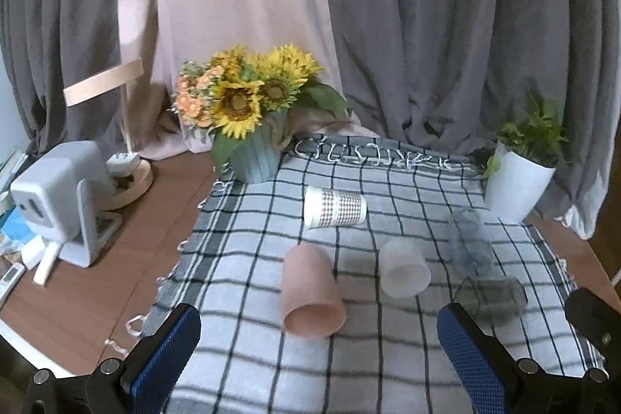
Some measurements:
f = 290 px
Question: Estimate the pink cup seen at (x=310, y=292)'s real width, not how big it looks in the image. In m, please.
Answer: 0.067

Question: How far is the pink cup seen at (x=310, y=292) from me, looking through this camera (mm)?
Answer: 305

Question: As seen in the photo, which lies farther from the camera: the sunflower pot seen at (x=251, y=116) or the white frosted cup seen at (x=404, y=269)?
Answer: sunflower pot

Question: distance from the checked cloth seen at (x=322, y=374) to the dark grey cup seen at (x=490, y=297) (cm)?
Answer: 22.9

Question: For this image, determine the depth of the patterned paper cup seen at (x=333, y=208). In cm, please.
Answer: 45.3

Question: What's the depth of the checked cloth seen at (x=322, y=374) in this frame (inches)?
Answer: 11.8

